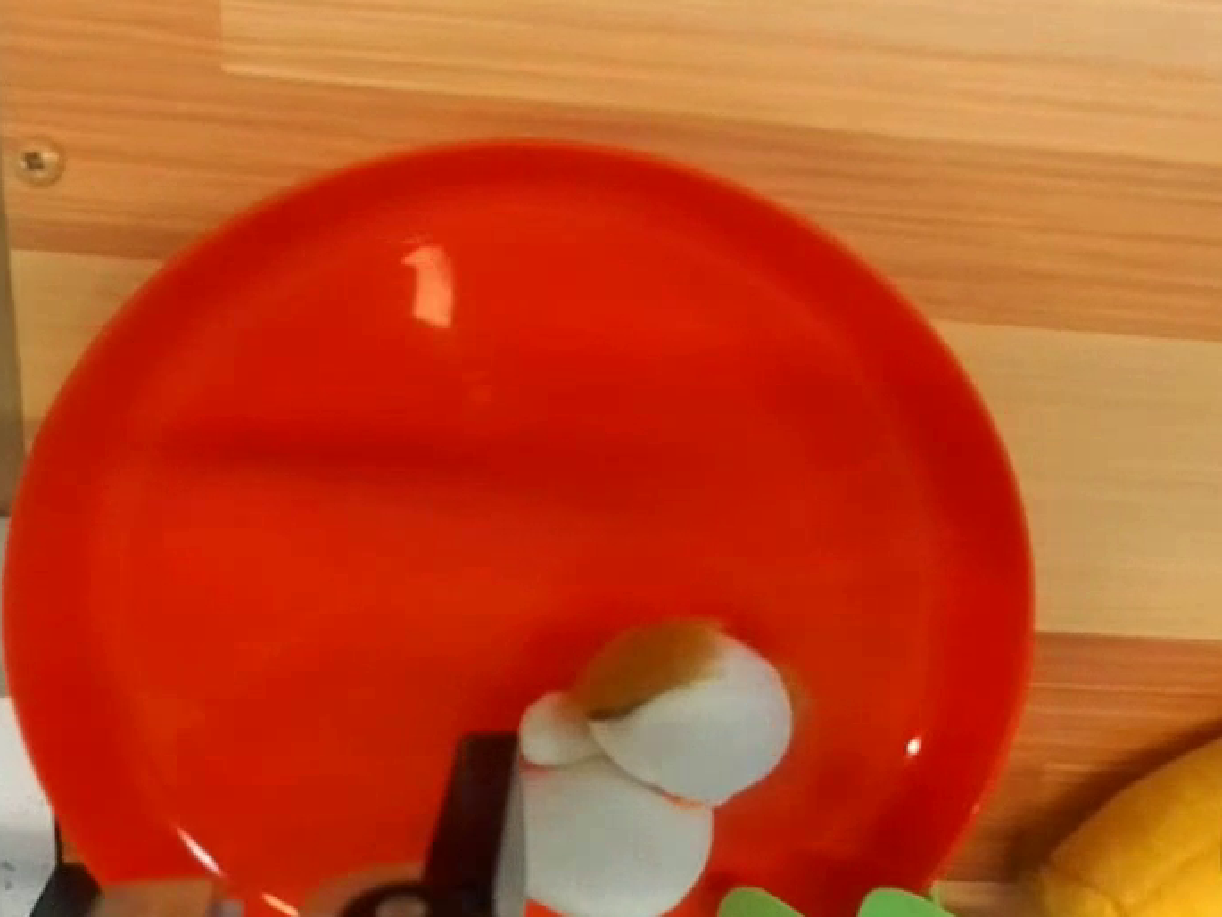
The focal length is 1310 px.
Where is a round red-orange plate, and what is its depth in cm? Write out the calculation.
Position in the image: (514, 407)
Edge pixels: (22, 485), (1027, 647)
Size in pixels = √((1027 - 22)² + (647 - 485)²) = 1018 px
Actual size ≈ 18.0 cm
Depth = focal length · actual size / size in pixels = 1310 · 18.0 / 1018 = 23.2 cm
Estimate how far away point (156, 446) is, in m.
0.231
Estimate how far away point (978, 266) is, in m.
0.229
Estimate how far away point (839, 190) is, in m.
0.222
